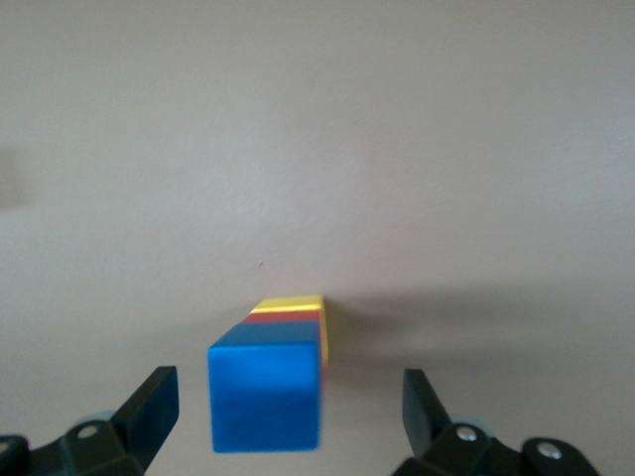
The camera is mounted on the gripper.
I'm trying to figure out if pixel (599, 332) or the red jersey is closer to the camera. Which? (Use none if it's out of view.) none
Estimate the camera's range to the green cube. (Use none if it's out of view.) none
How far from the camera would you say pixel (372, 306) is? About 12.5 inches.
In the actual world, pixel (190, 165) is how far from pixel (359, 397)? Roughly 9.5 inches.
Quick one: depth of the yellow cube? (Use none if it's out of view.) Somewhere near 11.6 inches.
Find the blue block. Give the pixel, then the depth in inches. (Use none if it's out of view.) (265, 392), 6.5 inches
